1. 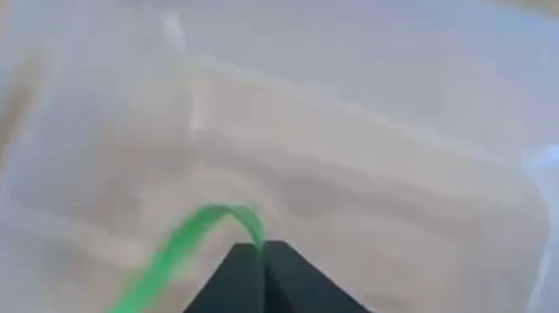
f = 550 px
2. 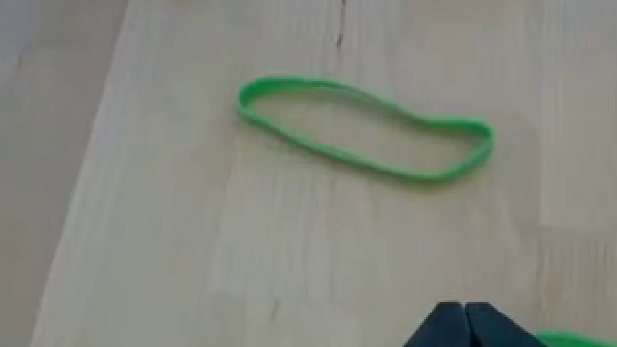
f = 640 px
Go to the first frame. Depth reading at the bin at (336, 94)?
21.6 cm
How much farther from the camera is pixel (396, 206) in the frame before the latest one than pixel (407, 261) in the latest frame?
3.4 cm
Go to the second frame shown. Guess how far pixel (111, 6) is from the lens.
22.9 cm
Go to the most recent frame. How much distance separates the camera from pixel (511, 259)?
17.2 cm
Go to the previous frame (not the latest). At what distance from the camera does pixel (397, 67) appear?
21.9 cm
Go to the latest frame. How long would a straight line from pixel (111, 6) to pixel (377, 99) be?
9.8 cm
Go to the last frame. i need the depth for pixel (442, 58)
20.3 cm
